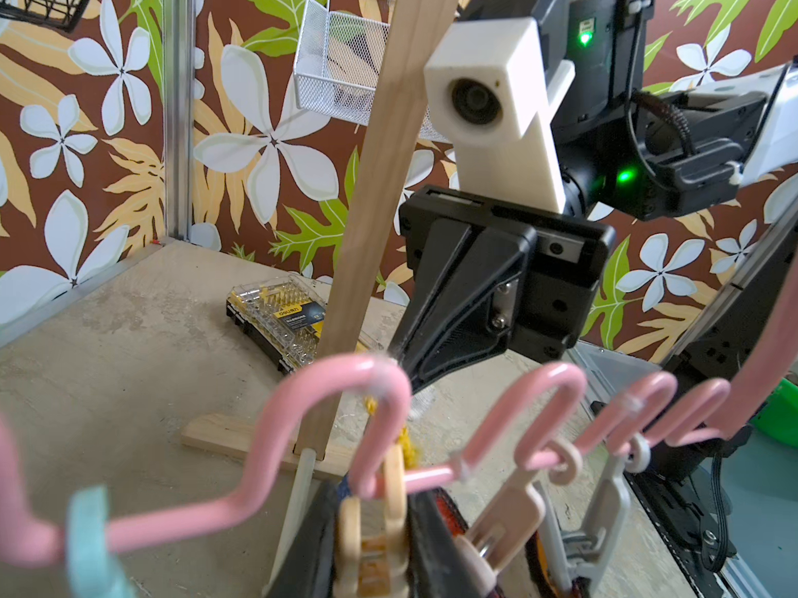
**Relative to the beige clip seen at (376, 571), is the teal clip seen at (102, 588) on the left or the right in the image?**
left

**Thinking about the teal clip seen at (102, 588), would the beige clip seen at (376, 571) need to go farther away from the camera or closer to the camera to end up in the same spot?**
closer

